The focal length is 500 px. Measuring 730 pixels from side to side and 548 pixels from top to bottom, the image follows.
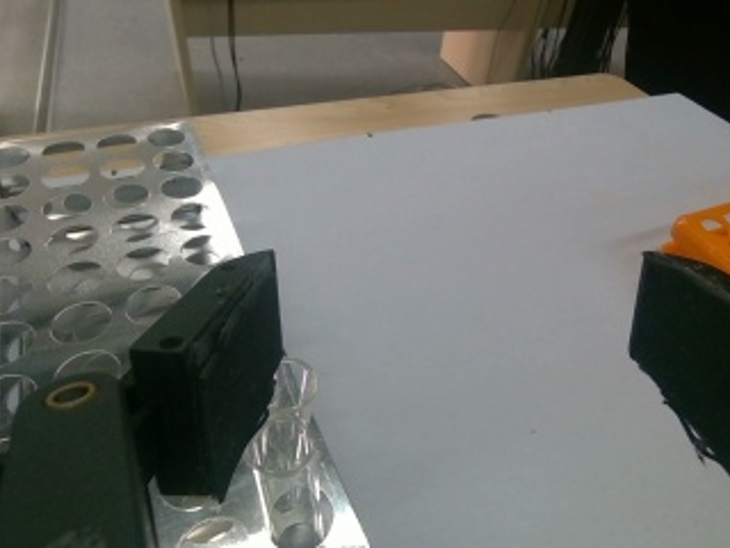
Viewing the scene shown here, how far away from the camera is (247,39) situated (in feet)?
7.48

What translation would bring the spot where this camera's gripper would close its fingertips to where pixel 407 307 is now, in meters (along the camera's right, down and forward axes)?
(0.007, 0.012, 0.183)

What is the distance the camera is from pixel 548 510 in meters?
0.21

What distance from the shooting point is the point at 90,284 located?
0.641 feet

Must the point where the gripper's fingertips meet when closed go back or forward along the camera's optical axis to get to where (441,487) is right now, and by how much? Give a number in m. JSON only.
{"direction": "forward", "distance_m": 0.109}

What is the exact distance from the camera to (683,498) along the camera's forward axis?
0.724 ft

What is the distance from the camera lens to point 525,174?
0.41m

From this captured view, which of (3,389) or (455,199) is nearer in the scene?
(3,389)

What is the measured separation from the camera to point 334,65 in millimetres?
2146

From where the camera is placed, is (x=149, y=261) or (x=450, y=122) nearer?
(x=149, y=261)

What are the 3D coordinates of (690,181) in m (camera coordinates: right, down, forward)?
(0.289, -0.082, 0.416)

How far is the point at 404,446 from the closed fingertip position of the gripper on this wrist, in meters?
0.14

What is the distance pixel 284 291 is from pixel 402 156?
174 millimetres

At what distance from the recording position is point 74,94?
1802 mm

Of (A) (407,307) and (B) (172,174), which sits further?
(A) (407,307)

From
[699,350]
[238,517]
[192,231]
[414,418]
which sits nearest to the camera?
[699,350]

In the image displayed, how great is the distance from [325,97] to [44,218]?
1.83m

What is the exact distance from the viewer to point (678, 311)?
81 millimetres

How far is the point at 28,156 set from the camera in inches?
9.85

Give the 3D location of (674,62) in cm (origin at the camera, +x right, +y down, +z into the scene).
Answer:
(77.4, -52.9, 117.2)

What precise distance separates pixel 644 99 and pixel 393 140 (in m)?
0.32

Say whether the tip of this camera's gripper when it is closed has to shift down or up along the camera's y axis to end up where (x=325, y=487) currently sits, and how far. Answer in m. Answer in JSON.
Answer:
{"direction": "down", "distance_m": 0.055}

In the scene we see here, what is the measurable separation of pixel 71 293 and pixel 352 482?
136mm

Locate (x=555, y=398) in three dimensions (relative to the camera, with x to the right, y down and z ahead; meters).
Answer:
(0.102, 0.066, 0.256)

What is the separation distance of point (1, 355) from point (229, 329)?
0.14 meters

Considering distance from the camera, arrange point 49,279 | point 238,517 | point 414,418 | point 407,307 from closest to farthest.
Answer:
point 238,517, point 49,279, point 414,418, point 407,307

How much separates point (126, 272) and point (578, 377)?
0.23 m
